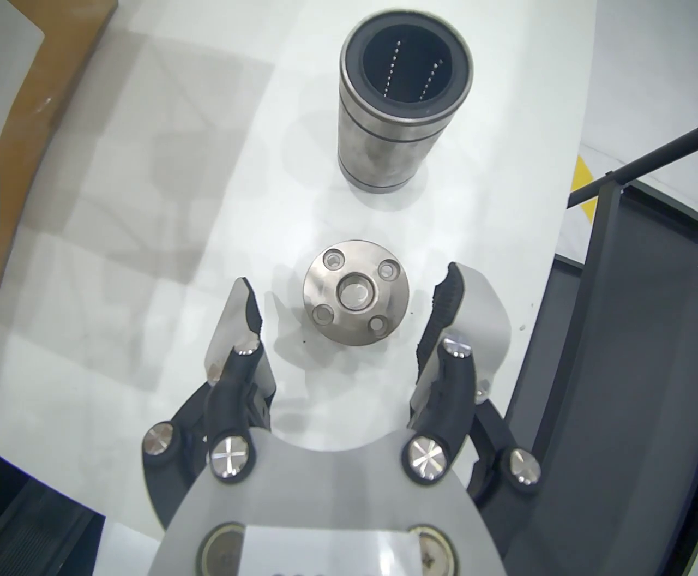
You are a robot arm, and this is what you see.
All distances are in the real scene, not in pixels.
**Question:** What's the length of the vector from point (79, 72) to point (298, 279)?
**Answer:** roughly 22 cm

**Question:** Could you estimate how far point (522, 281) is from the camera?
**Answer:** 16 cm from the camera.

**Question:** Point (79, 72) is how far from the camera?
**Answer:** I'd estimate 17 cm.

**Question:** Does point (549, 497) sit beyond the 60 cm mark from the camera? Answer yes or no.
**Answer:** No

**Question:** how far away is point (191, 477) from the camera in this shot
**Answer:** About 7 cm from the camera.

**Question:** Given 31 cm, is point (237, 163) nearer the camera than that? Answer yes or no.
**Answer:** Yes

